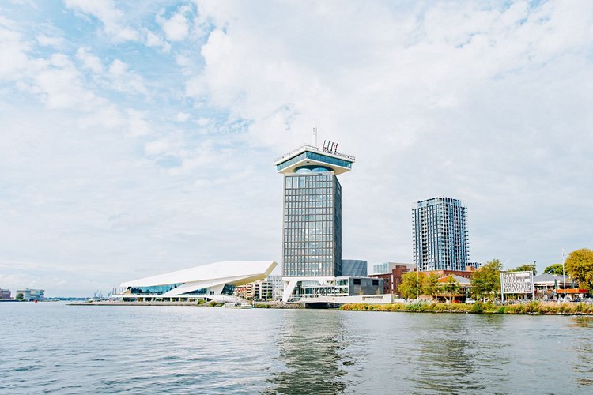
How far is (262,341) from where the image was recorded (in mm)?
44375

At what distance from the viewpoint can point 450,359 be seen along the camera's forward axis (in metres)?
30.6

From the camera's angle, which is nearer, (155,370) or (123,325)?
(155,370)

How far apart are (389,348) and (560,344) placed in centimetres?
1330

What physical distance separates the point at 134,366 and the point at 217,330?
31.5m

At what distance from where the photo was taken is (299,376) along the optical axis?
25156 mm

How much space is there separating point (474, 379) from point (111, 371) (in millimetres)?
19921

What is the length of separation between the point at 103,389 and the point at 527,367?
2254 cm

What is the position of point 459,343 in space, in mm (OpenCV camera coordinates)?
(13463, 12029, 39812)

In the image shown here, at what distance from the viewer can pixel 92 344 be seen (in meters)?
43.6

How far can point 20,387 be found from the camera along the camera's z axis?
23.4 m

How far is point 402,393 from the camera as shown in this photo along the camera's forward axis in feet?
69.4

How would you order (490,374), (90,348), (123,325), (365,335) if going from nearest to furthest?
1. (490,374)
2. (90,348)
3. (365,335)
4. (123,325)

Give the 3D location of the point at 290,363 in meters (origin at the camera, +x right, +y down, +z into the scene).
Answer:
(-0.36, 10.20, 29.59)

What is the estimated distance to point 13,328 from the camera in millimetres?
65938

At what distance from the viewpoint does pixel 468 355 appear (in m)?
32.2

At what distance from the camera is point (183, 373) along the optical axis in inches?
1067

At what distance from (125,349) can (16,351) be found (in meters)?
8.62

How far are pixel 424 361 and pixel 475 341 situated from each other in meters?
13.0

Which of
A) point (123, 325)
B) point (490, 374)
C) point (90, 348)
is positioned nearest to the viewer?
point (490, 374)

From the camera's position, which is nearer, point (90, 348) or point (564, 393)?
point (564, 393)

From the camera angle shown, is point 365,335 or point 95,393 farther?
point 365,335

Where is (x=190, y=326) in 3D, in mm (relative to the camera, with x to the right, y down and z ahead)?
(-14964, 18190, 67938)
